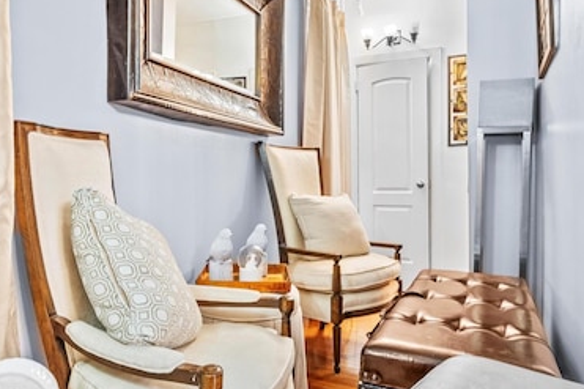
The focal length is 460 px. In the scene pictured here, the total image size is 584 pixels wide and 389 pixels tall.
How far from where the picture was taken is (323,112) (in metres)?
3.65

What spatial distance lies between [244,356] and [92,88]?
3.50 ft

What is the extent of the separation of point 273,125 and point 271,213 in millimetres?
606

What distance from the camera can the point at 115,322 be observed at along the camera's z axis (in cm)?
122

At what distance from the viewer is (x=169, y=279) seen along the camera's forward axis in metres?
1.37

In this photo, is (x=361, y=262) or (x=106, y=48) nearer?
(x=106, y=48)

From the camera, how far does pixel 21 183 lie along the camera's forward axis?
4.03 feet

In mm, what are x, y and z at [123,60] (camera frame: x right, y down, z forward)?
(-631, -500, 1639)

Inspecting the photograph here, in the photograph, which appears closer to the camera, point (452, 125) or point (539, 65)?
point (539, 65)

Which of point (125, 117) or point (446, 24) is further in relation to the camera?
point (446, 24)

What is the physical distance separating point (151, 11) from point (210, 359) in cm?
138

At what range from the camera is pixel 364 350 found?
4.56 feet

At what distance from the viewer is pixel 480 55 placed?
3.11 m

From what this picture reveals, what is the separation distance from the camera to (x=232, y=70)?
2.63 m

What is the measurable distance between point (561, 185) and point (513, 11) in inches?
62.2

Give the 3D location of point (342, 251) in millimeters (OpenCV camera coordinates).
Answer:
(294, 340, 2872)

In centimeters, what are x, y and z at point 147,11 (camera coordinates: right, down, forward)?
(-60, -75, 180)

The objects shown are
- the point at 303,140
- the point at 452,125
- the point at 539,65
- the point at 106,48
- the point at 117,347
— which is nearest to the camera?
the point at 117,347

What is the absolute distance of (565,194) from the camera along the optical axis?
1877 mm

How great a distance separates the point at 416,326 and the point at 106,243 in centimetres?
98

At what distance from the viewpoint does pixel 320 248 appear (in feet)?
9.35

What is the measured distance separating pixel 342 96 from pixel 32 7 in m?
2.92

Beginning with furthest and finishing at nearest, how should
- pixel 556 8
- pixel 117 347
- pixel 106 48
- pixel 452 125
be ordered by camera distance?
pixel 452 125, pixel 556 8, pixel 106 48, pixel 117 347
